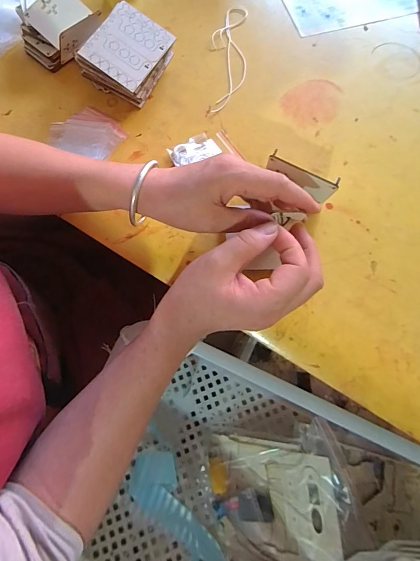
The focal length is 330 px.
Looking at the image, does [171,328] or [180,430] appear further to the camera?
[180,430]

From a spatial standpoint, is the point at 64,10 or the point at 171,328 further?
the point at 64,10

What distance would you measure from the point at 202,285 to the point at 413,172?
0.31 m

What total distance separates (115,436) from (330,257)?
0.27 meters

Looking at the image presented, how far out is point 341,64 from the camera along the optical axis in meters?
0.43

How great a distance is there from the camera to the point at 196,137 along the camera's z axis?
40.7 cm

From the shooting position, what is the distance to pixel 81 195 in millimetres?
309

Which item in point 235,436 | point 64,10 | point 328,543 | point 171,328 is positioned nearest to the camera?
point 171,328

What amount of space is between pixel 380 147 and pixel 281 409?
542mm

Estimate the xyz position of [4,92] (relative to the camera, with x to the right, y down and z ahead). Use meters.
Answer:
(-0.309, -0.281, 0.410)

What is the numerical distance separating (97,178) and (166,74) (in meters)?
0.24

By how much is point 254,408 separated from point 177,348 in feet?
1.66

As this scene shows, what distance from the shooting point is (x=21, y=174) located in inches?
11.65

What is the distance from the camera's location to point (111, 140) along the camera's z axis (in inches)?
15.65

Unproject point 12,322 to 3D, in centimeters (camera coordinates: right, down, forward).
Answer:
(-18.1, 3.1, 30.5)

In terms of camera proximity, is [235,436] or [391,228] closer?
[391,228]

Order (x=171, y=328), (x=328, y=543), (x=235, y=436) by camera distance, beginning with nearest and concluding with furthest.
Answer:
1. (x=171, y=328)
2. (x=328, y=543)
3. (x=235, y=436)

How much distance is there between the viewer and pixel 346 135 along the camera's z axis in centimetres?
41.5

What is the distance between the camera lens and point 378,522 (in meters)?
0.69

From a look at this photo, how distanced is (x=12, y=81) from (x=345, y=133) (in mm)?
484

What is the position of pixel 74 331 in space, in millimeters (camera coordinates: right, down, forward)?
(-205, 63, 514)

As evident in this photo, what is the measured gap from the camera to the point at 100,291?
1.752 feet

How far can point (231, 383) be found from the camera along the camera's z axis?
0.77 meters
